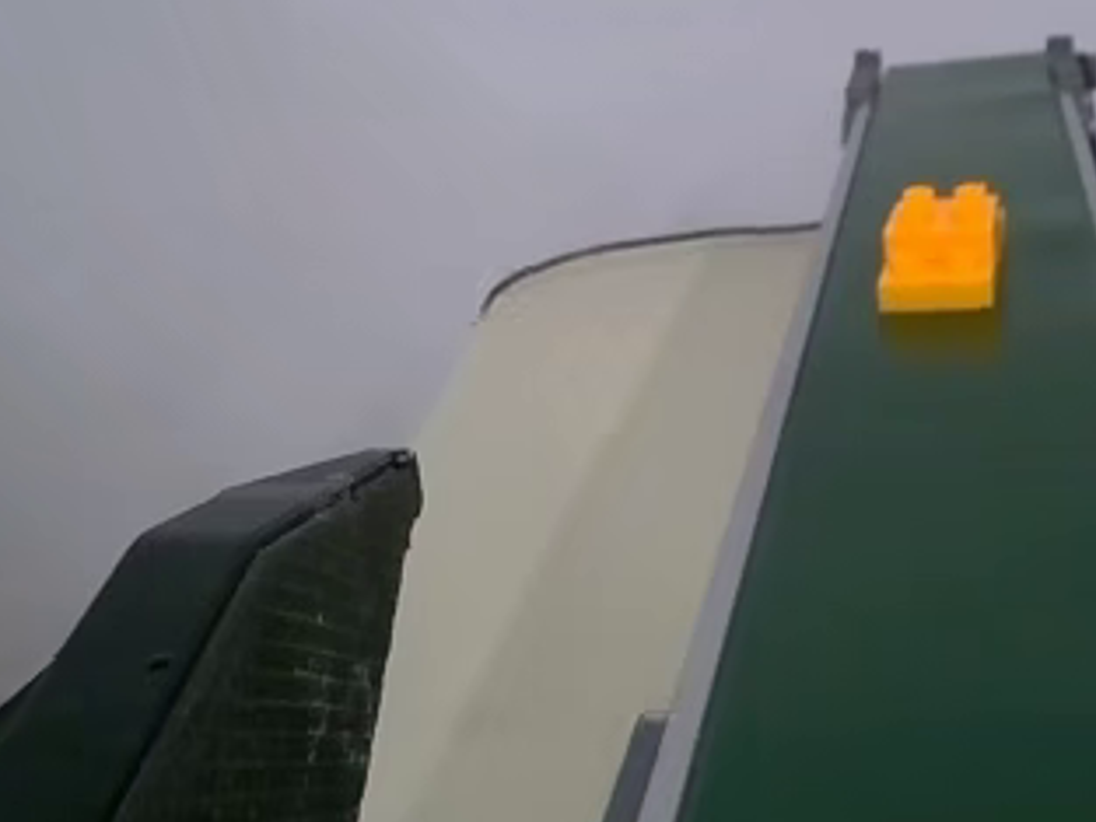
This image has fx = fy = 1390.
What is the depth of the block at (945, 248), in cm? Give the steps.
Actual size ≈ 3.0 cm
Edges: (884, 248), (999, 248)
Apparent size = 999 - 884 = 115 px
Distance from the camera = focal length * actual size / apparent size = 1390 * 3.0 / 115 = 36.3 cm
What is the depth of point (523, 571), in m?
0.426
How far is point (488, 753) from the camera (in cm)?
34.5
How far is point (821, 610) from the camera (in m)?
0.235
